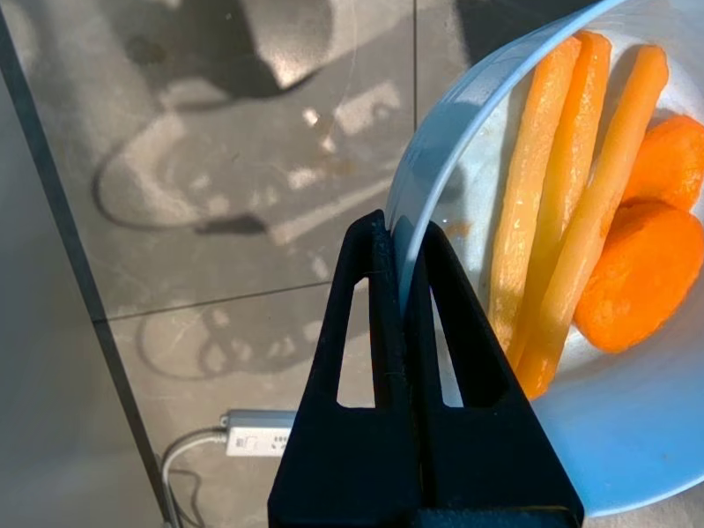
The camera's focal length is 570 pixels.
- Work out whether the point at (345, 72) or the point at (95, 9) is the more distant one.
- The point at (345, 72)
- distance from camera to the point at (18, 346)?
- 37.8 centimetres
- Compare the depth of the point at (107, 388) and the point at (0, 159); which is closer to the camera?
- The point at (0, 159)
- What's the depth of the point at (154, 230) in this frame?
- 62.0 centimetres
